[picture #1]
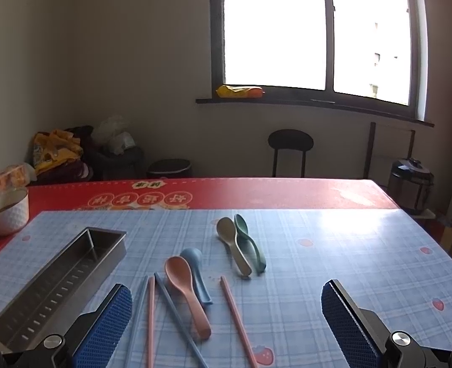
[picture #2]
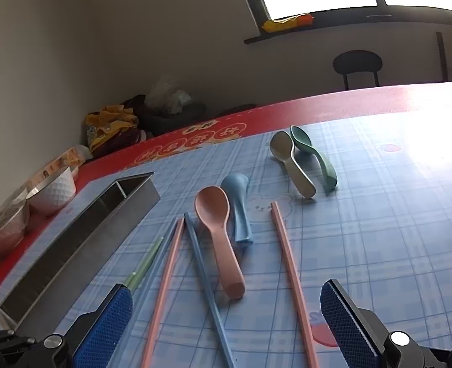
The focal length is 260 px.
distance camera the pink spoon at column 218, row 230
approximately 0.23 m
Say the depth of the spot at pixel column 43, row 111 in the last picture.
approximately 0.91 m
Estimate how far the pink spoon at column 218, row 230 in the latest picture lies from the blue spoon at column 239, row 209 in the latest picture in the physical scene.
approximately 0.04 m
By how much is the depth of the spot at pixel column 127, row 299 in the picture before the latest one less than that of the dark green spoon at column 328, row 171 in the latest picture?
0.15 m
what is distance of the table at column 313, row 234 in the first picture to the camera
approximately 0.48 m
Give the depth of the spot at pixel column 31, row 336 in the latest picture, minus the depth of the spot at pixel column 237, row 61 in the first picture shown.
-1.26 m
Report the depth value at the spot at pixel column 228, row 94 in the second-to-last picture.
approximately 1.36 m
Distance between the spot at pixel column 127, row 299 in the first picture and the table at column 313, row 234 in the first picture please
approximately 0.44 m
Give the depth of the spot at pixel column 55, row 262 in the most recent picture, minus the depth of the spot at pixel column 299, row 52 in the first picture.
-1.11 m
